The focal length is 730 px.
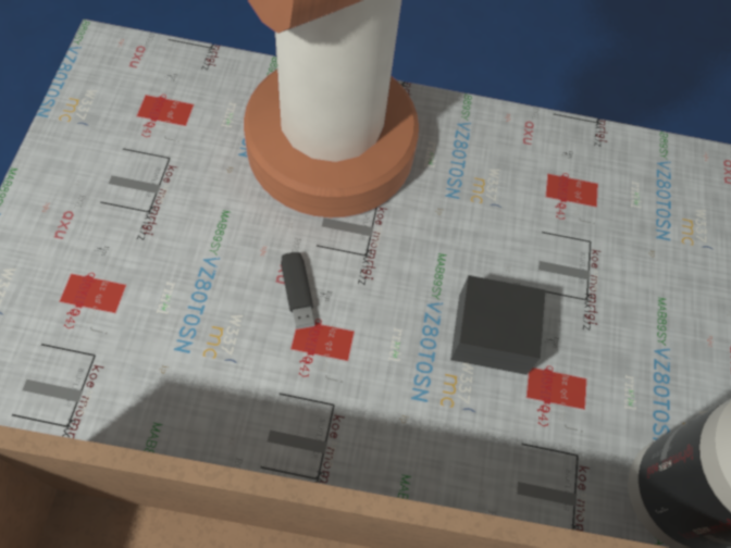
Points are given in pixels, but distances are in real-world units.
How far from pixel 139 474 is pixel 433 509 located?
0.125 meters

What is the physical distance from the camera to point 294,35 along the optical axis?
39.1 cm

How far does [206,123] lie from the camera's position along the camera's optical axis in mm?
532

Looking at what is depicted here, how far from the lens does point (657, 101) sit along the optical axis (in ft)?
4.695

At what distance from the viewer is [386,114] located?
502mm

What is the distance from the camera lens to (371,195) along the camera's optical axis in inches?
19.13

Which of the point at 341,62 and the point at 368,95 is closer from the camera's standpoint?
the point at 341,62

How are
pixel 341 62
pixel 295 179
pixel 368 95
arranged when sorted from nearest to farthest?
pixel 341 62 → pixel 368 95 → pixel 295 179

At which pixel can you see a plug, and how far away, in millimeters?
[297,289], 467 millimeters

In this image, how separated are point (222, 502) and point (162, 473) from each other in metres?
0.049

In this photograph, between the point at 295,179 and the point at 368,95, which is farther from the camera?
the point at 295,179

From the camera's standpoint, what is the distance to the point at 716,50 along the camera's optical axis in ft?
4.924

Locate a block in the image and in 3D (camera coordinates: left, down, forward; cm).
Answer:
[498, 325], at (-8.1, 3.1, 44.1)

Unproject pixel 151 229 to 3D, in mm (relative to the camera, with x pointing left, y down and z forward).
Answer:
(144, -30, 491)

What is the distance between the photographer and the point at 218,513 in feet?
1.267

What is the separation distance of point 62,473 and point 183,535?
0.089 meters

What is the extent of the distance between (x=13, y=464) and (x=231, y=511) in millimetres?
106

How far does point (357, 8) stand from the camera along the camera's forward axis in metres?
0.366

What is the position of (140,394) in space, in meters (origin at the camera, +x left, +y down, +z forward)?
(0.136, 0.073, 0.441)
